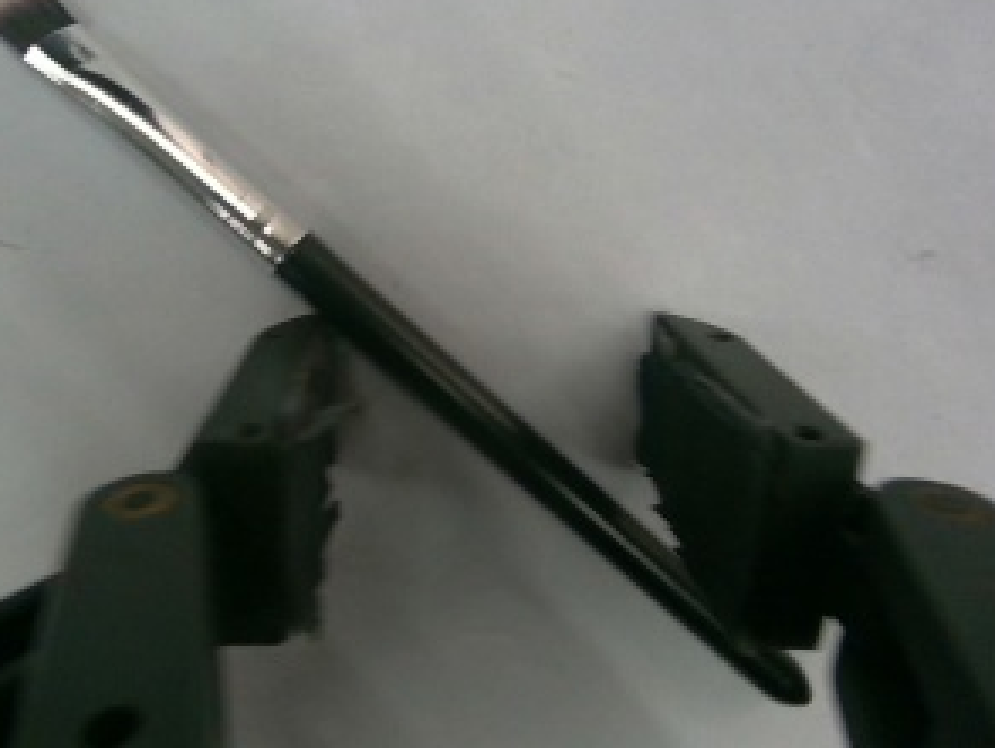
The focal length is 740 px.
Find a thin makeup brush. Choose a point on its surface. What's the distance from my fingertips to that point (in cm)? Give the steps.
Where the fingertips would meet: at (480, 384), depth ≈ 11.2 cm
Thin makeup brush: at (384, 333), depth ≈ 10.3 cm
Forward = object depth - fingertip depth = 10.3 - 11.2 = -0.9 cm
Right of the fingertips ≈ -1.4 cm
Down from the fingertips ≈ -0.8 cm
Total distance = √(forward² + right² + down²) = √((-0.9)² + (-1.4)² + (-0.8)²) = 1.8 cm
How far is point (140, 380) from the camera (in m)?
0.107
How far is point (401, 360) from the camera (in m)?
0.103
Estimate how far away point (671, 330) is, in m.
0.100
